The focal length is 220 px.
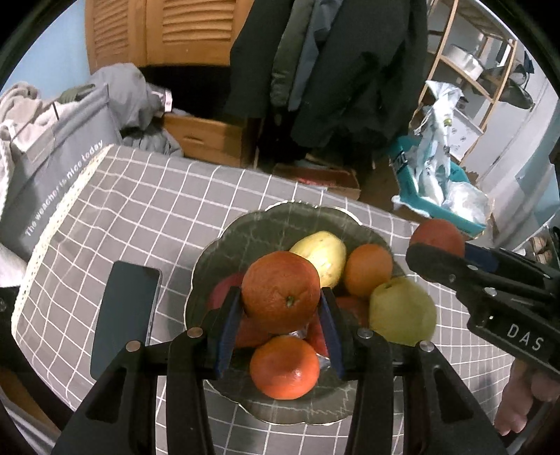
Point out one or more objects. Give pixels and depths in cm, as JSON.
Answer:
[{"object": "black slab-shaped phone", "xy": [124, 311], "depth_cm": 19.2}, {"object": "grey tabletop cloth", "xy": [147, 209], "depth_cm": 26.7}]

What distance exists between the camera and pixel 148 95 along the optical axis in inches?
17.67

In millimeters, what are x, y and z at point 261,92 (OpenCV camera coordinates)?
(-39, -336, 423)

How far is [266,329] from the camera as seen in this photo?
103mm

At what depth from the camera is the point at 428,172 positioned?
44.7 cm

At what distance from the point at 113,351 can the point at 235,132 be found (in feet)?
2.181

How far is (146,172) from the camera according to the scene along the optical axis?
0.933 feet

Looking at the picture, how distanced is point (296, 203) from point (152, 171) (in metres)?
0.231

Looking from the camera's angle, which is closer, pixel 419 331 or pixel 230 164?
pixel 419 331

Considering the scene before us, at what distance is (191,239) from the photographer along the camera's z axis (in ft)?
0.865

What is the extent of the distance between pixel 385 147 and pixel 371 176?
0.384 ft

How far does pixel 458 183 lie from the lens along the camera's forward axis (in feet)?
1.442

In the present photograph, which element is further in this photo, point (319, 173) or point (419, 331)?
point (319, 173)

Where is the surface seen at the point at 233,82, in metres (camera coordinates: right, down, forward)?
(-0.109, -0.373, 0.416)

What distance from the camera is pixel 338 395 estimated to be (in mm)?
191

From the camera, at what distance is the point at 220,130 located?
0.635 metres

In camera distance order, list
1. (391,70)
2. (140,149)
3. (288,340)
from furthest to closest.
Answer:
(391,70) > (140,149) > (288,340)

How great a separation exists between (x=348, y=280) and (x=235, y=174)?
0.693ft
